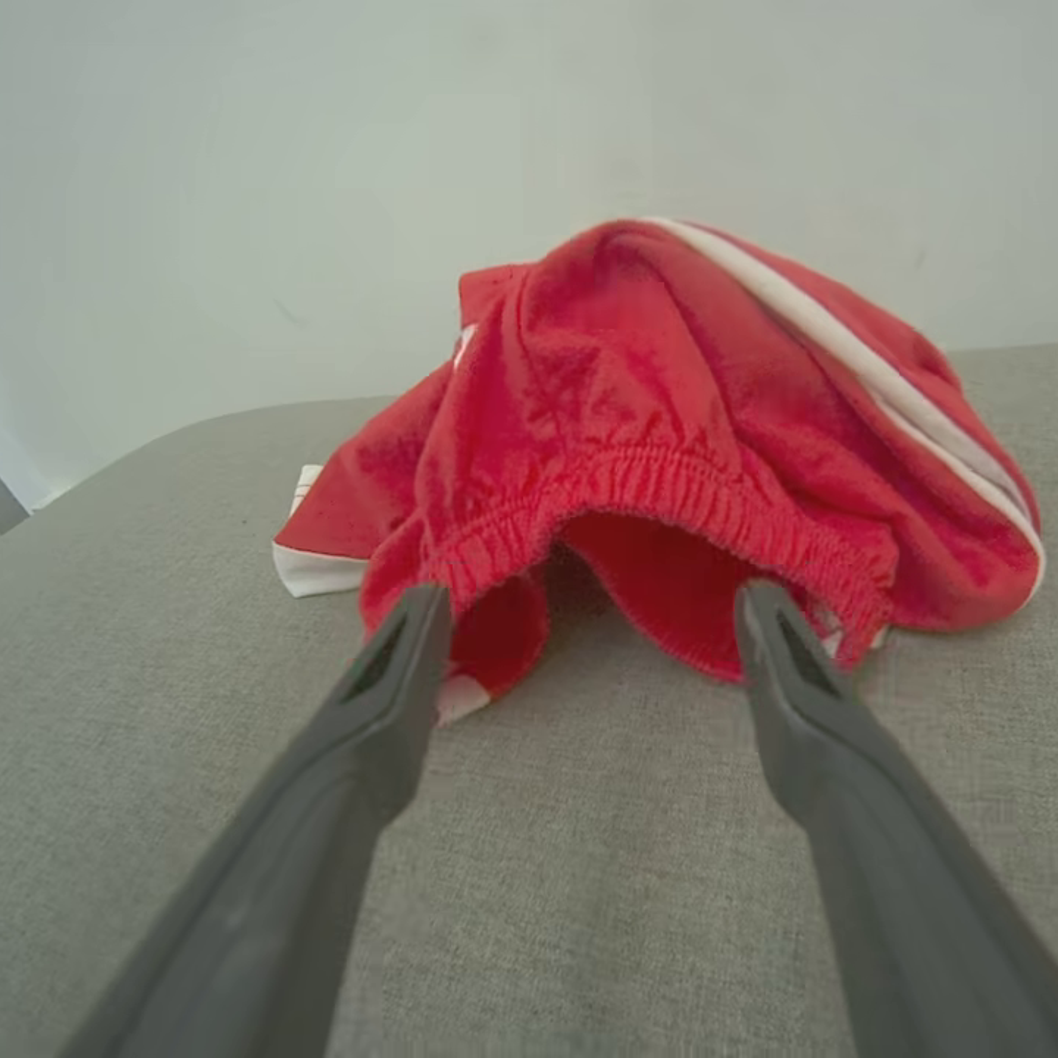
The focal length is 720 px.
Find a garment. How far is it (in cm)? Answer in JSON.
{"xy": [685, 420], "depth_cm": 15.6}
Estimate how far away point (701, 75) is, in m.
0.45
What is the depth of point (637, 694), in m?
0.20
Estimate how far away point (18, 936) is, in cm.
19.2
